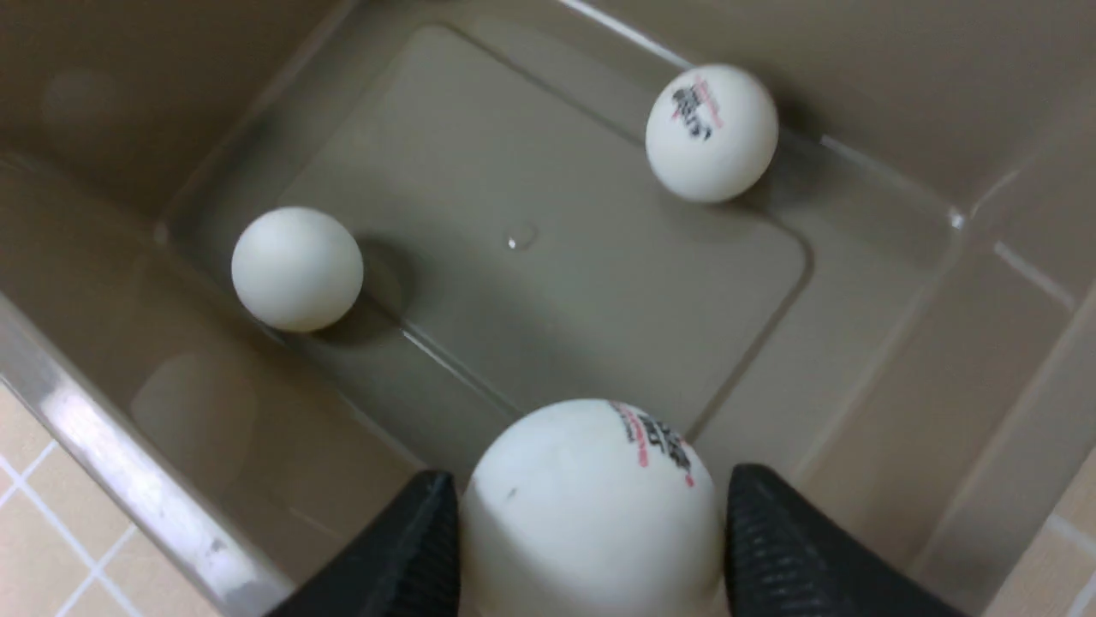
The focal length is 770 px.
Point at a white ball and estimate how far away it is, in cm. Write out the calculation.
Pixel: (713, 127)
Edges: (711, 65), (711, 201)
Size in pixels = 201 − 65 = 136 px
Actual size ≈ 4.0 cm
Depth = focal length × actual size ÷ size in pixels = 770 × 4.0 ÷ 136 = 22.6 cm
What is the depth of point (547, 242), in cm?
26.5
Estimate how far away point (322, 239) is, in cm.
24.2
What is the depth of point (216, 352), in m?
0.238
